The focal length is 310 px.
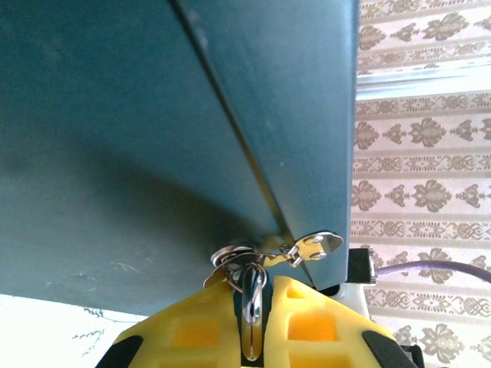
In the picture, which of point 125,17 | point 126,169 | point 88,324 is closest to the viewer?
point 125,17

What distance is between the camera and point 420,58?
0.639 metres

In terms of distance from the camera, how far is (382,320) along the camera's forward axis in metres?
0.608

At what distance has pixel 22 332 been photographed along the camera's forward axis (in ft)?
0.380

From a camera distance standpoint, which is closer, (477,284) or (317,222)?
(317,222)

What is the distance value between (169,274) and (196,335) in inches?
1.32

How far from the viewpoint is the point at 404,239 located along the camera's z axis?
633mm

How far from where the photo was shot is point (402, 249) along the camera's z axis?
630 millimetres

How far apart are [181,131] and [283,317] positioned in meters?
0.050

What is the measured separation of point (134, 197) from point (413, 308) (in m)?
0.688

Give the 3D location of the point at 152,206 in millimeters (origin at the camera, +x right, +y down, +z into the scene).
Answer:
(-18, 4, 60)

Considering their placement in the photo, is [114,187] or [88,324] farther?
[88,324]

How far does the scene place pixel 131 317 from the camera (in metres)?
0.174

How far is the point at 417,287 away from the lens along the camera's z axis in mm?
606

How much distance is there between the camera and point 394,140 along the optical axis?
0.689m

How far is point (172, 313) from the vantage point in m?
0.072

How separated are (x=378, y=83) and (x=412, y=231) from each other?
0.342 m

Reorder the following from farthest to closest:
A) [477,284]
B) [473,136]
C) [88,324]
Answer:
[473,136] > [477,284] > [88,324]

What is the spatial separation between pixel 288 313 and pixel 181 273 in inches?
1.71

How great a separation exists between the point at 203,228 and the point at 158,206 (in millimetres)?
13

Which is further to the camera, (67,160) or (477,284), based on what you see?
(477,284)

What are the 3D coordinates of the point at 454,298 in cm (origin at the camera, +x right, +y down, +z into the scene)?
(39.9, 21.8, 58.3)

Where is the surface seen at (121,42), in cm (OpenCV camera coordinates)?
(-1.2, -1.4, 3.1)
